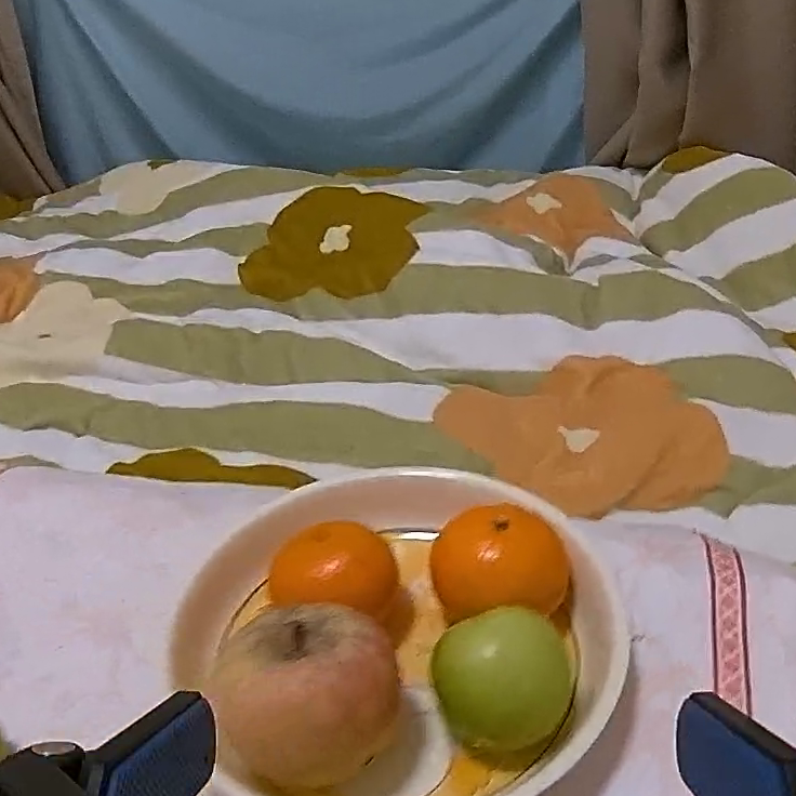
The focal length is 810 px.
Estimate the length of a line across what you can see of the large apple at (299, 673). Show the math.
True size ~ 7.0 cm
Endpoints: (291, 607), (316, 791)
Size in the image = sqrt((316 - 291)**2 + (791 - 607)**2) = 186 px
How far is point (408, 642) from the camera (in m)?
0.363
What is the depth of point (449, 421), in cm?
77.9
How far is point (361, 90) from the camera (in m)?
1.406
